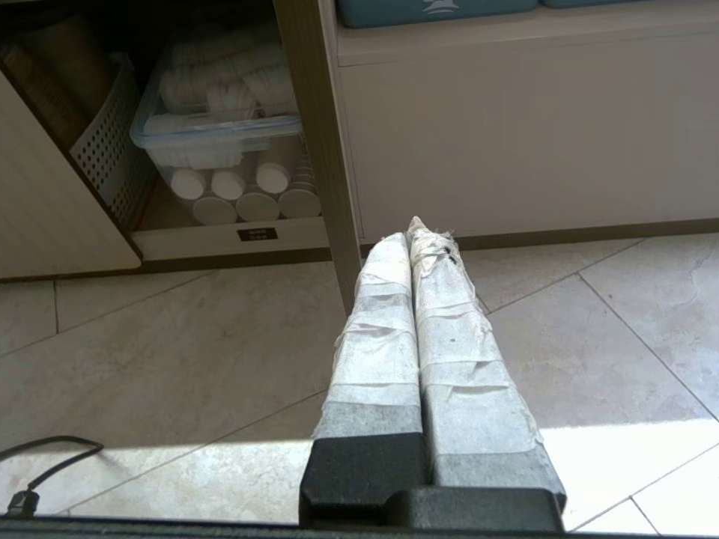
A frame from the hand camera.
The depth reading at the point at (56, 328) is 91 centimeters.
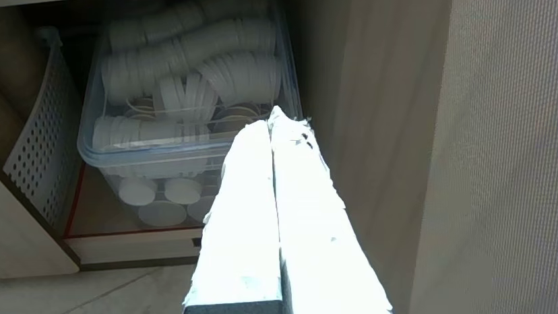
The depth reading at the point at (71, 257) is 65 centimeters.
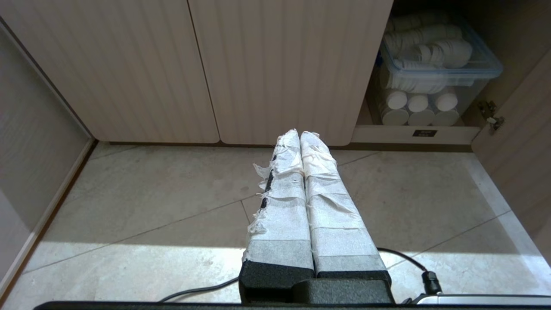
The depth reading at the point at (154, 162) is 93 centimeters.
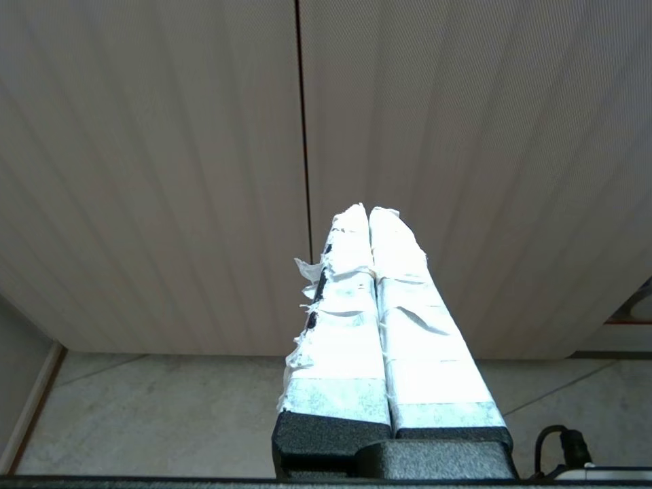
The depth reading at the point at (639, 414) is 71 centimeters.
